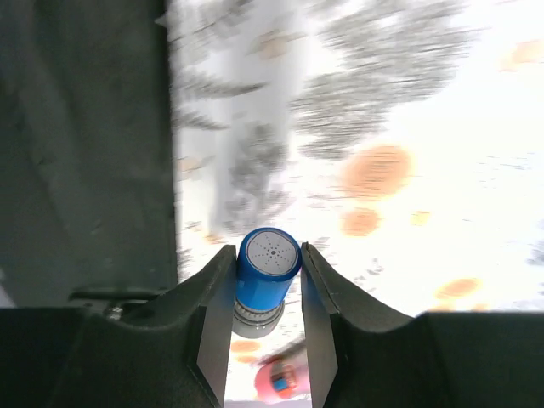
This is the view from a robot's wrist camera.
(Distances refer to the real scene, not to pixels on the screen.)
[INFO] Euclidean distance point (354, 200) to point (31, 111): 17 cm.
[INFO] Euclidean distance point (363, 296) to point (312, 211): 12 cm.
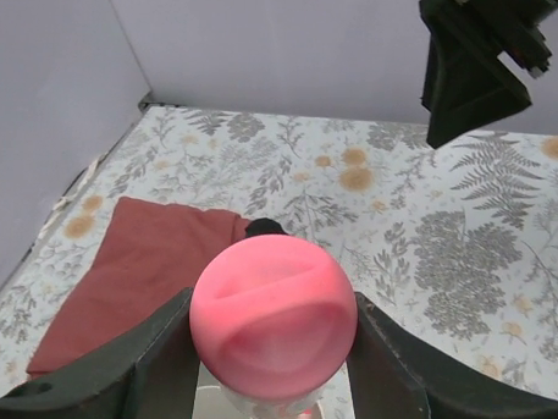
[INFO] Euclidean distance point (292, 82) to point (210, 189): 21 cm.
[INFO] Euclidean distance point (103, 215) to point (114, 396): 59 cm.
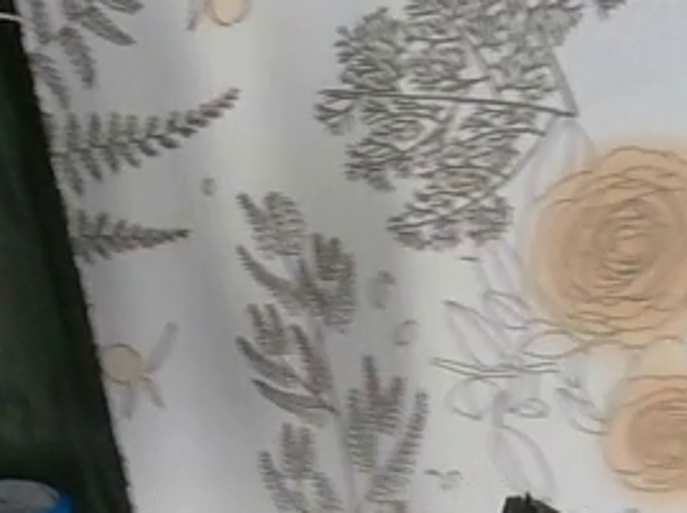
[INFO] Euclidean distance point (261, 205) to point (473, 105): 4 cm.
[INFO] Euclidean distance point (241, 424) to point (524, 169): 8 cm.
